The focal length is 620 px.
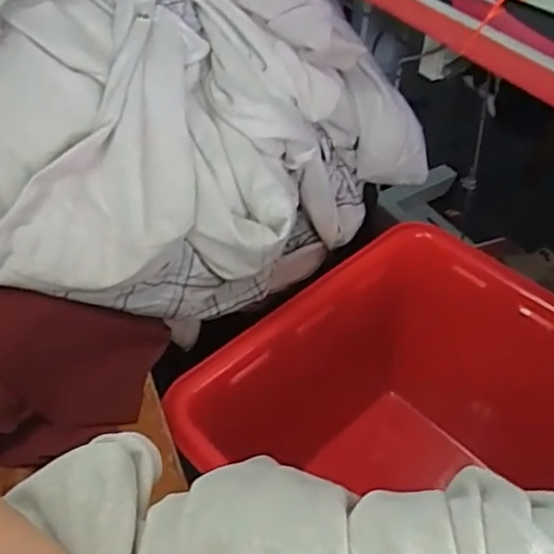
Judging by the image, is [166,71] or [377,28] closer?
[166,71]

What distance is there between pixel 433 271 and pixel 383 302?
9.0cm

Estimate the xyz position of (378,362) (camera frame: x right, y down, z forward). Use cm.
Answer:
(15.4, 12.8, 94.1)

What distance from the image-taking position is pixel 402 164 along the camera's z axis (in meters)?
0.98

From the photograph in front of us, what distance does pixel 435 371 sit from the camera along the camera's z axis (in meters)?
0.94

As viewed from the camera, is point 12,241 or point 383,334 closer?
point 12,241

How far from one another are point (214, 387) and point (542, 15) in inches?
23.57

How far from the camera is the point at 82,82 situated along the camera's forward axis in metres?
0.74

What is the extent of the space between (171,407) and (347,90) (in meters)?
0.53

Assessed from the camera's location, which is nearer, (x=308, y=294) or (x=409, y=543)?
(x=409, y=543)

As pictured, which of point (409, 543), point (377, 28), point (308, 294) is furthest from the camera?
point (377, 28)

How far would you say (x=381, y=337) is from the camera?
95.2 centimetres

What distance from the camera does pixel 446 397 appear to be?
0.94 meters

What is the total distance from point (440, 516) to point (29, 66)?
25.89 inches

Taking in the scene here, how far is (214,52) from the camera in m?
0.84

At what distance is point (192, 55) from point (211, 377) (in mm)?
417

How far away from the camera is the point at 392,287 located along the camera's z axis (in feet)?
3.13

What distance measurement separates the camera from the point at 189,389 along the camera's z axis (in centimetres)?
79.0

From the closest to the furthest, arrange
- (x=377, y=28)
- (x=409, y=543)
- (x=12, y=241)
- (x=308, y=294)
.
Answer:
1. (x=409, y=543)
2. (x=12, y=241)
3. (x=308, y=294)
4. (x=377, y=28)

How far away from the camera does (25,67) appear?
0.73m

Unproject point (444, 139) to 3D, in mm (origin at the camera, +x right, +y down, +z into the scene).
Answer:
(557, -458, 2036)

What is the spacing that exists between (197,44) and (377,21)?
1.439 ft

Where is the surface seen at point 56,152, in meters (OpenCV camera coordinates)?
(-0.253, -0.143, 0.721)
